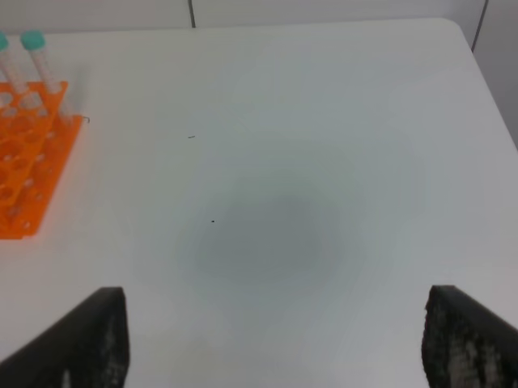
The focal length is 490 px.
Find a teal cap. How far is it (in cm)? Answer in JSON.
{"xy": [33, 40], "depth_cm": 48.0}
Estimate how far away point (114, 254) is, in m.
0.449
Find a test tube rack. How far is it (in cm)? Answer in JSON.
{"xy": [36, 139], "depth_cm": 48.3}
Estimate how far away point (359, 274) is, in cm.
42.3
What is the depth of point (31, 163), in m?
0.459
